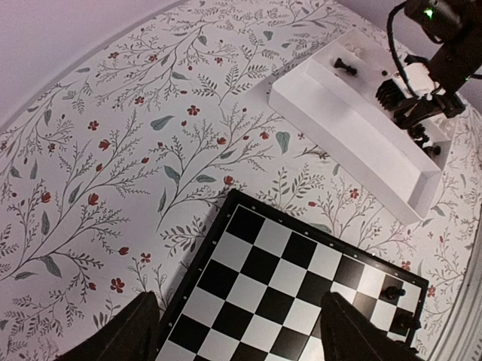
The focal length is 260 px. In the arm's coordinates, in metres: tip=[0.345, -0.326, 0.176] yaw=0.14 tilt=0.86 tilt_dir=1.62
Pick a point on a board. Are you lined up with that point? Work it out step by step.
Board: pixel (245, 304)
Spot straight below the gripper: (223, 293)
Error right in the image ≈ 0.022 m
Error up in the image ≈ -0.011 m
Image right, in the arm's axes = (cos(yaw), sin(yaw)) = (cos(0.14), sin(0.14)) = (0.990, 0.140)
Image up, in the arm's axes = (-sin(yaw), cos(yaw)) = (-0.140, 0.990)
Move = error right * image right + error up * image up = 0.022 * (0.990, 0.140) + (-0.011) * (-0.140, 0.990) = (0.023, -0.008) m
Target = tip + move = (0.345, -0.326) + (0.023, -0.008) = (0.368, -0.334) m
Length of the move = sqrt(0.023^2 + (-0.008)^2) = 0.024 m
Lined up (within 0.02 m)? 0.024 >= 0.02, so no
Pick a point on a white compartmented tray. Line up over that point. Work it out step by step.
White compartmented tray: pixel (332, 105)
Spot straight below the gripper: (223, 293)
Error right in the image ≈ 0.156 m
Error up in the image ≈ 0.250 m
Image right, in the arm's axes = (cos(yaw), sin(yaw)) = (cos(0.14), sin(0.14)) = (0.990, 0.140)
Image up, in the arm's axes = (-sin(yaw), cos(yaw)) = (-0.140, 0.990)
Move = error right * image right + error up * image up = 0.156 * (0.990, 0.140) + 0.250 * (-0.140, 0.990) = (0.119, 0.269) m
Target = tip + move = (0.345, -0.326) + (0.119, 0.269) = (0.464, -0.057) m
Length of the move = sqrt(0.119^2 + 0.269^2) = 0.294 m
Lined up before moving (within 0.02 m)? 0.294 >= 0.02, so no
